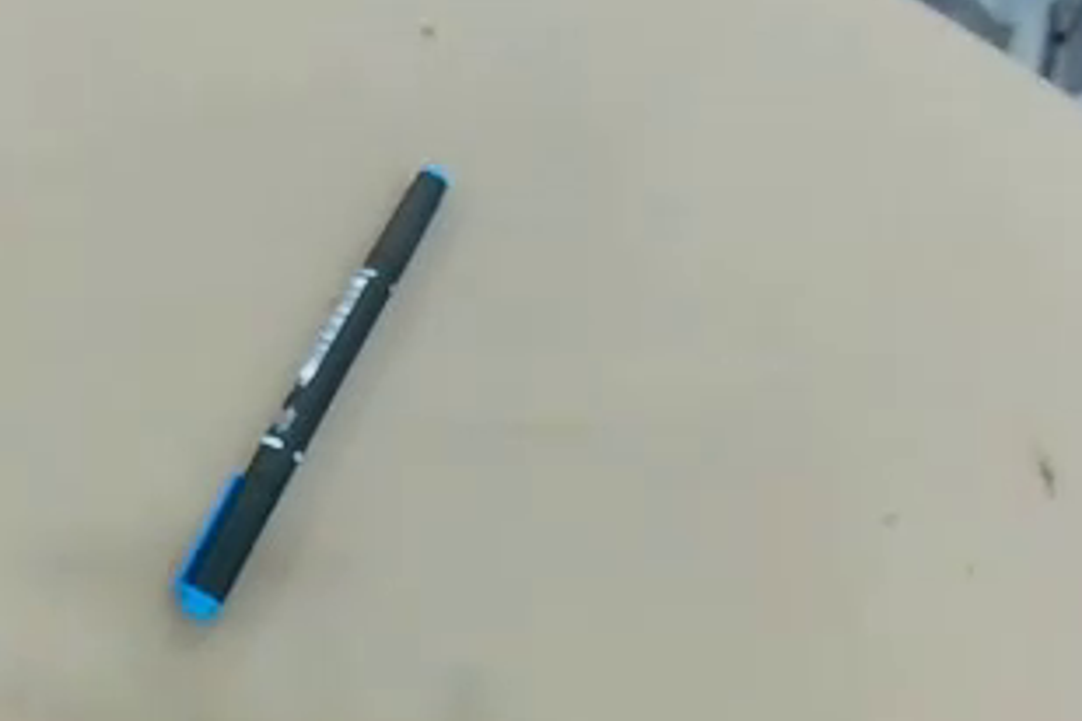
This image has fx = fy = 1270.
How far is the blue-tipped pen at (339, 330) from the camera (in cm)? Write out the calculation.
True size ~ 13.3 cm
Opposite edges: (186, 615), (427, 168)
Size in the image = sqrt((427 - 186)**2 + (615 - 168)**2) = 508 px
Depth = focal length * true size / size in the image = 1270 * 13.3 / 508 = 33.2 cm
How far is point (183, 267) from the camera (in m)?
0.318
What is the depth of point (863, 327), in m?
0.359
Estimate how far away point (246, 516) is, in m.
0.307
